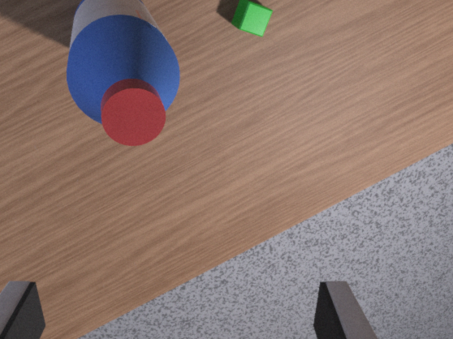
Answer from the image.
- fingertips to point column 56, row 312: 16 in
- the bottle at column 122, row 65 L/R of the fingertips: left
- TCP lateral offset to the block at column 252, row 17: right: 2 in
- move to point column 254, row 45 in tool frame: right: 2 in, then up: 2 in, then forward: 11 in
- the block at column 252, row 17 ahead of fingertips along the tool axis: 10 in
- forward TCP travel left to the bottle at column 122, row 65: 4 in
